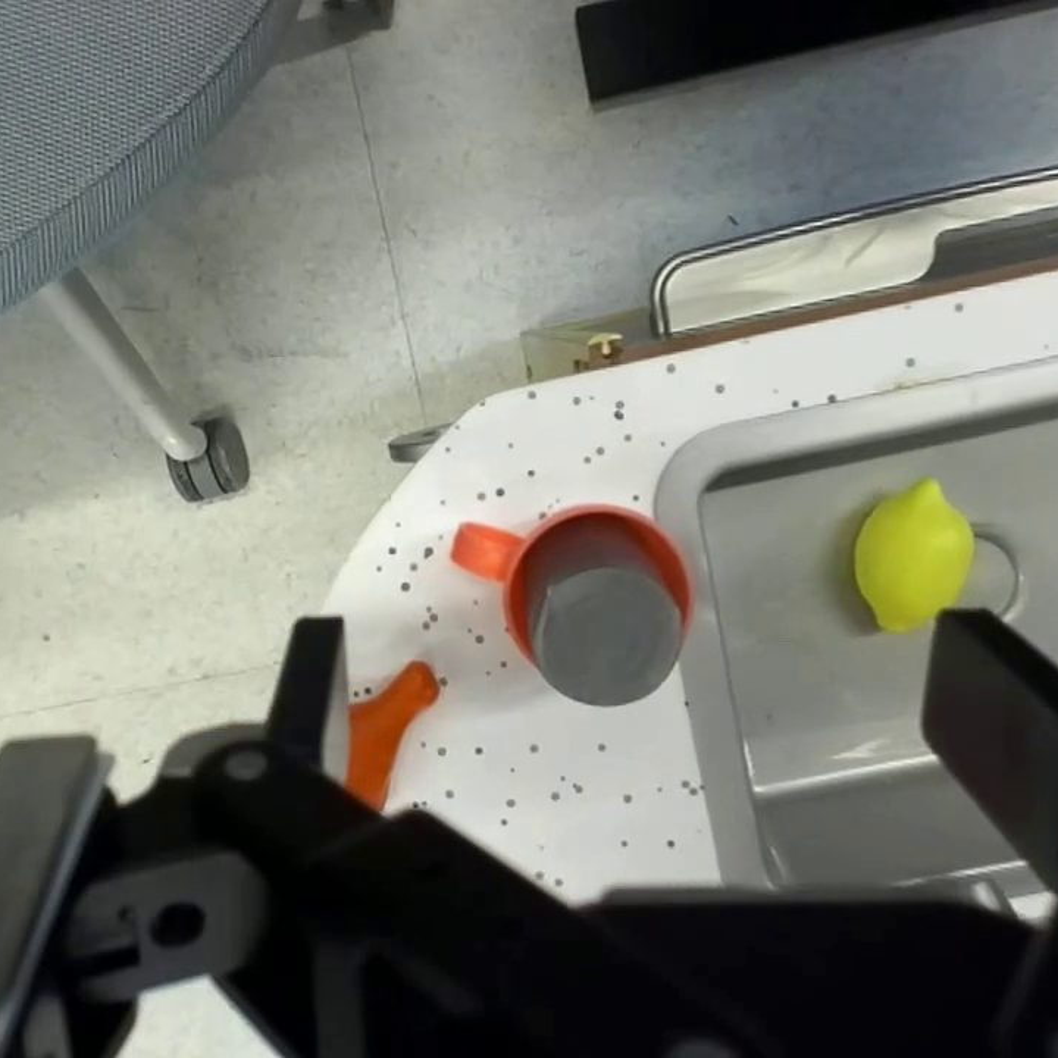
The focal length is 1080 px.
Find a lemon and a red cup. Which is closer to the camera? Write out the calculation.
Lemon: at (914, 545), depth ≈ 39.9 cm
Red cup: at (588, 575), depth ≈ 29.3 cm
Compare the depths: 29.3 < 39.9
Closer: red cup
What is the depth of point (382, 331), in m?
0.903
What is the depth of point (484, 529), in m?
0.345
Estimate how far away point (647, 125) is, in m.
0.869
